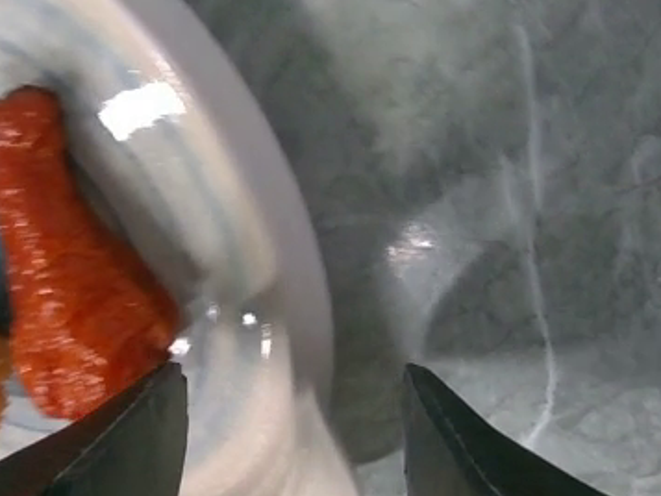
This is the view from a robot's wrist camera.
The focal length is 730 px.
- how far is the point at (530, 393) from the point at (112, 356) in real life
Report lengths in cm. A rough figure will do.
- 9 cm
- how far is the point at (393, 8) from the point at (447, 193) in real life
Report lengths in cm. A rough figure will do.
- 3 cm
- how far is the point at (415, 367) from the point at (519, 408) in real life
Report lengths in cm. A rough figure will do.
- 3 cm
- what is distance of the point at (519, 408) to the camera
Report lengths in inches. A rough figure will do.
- 6 in
